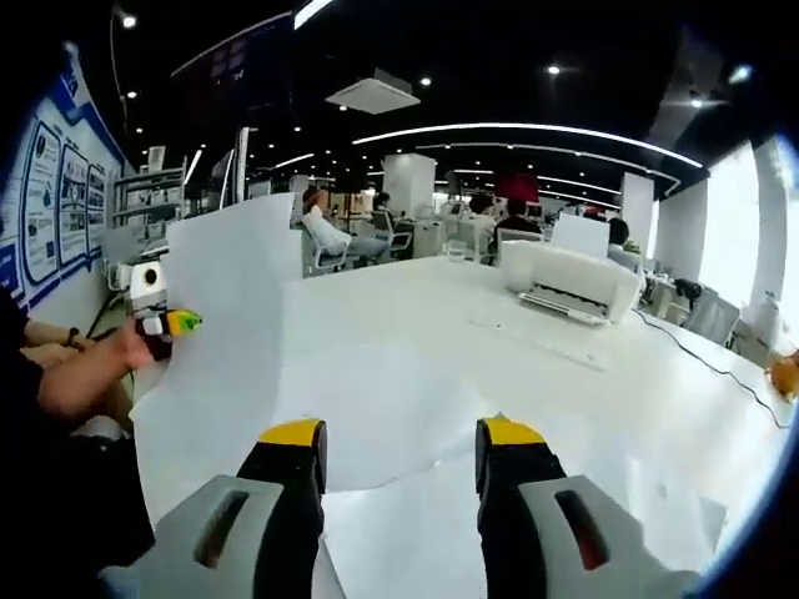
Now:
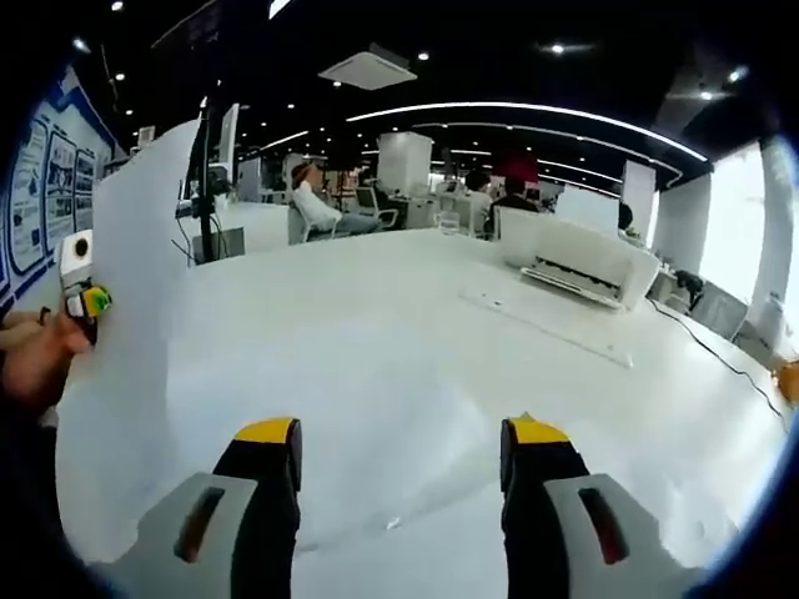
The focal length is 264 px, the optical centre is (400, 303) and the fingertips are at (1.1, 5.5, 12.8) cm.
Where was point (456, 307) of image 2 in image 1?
[465, 330]
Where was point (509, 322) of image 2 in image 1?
[509, 342]
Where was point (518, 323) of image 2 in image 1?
[516, 343]
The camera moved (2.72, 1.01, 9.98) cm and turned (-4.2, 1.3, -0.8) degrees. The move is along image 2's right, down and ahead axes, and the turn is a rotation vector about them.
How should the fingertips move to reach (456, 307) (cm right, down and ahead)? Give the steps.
In image 1: (465, 330)
Lens distortion: small
Without the rotation = (465, 330) rotated by (4.2, -1.3, 0.8) degrees = (458, 311)
Disparity in y = 311 − 307 = 4 px, too small to triangulate
Depth by eye ≈ 37.0 cm
Right of the camera ≈ 8.0 cm
Down from the camera ≈ 0.6 cm
Offset = (right, down, depth) − fingertips = (8.0, 0.6, 37.0) − (1.1, 5.5, 12.8) = (6.9, -4.9, 24.2) cm
If I closed now, would that point be between the fingertips? no
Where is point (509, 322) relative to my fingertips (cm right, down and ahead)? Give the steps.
In image 1: (509, 342)
Lens distortion: too large to triangulate
Depth by eye ≈ 33.9 cm
Right of the camera ≈ 15.1 cm
Down from the camera ≈ 2.6 cm
Offset = (right, down, depth) − fingertips = (15.1, 2.6, 33.9) − (1.1, 5.5, 12.8) = (14.0, -2.9, 21.1) cm
If I closed now, would that point be between the fingertips? no
